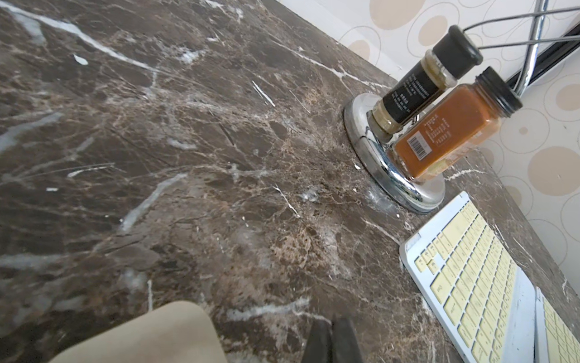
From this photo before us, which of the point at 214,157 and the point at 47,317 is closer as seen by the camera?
the point at 47,317

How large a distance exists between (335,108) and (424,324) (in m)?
0.204

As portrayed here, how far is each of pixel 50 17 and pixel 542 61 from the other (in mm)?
867

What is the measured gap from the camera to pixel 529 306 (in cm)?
33.1

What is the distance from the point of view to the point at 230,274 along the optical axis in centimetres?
15.2

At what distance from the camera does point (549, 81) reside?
634 mm

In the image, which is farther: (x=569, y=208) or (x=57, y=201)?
(x=569, y=208)

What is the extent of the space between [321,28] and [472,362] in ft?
1.411

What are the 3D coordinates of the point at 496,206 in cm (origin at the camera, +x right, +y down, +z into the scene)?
(36.3, 4.2, 49.3)

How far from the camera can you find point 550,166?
0.616 metres

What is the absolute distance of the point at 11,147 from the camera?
0.129 m

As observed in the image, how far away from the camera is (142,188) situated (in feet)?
0.492

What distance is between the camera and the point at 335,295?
7.15 inches

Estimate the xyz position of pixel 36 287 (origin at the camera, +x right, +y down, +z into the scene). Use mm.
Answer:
(-81, 32, 112)

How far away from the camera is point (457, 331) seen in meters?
0.225

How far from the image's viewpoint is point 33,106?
0.142m

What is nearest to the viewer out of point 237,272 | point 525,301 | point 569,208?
point 237,272

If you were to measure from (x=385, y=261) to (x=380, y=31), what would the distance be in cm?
41.9

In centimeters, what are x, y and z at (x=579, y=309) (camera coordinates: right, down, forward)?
(49.9, 20.7, 47.5)

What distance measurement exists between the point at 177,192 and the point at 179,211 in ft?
0.034

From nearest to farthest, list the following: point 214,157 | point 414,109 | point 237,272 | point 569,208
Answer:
point 237,272
point 214,157
point 414,109
point 569,208

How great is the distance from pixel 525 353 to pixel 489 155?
585 millimetres
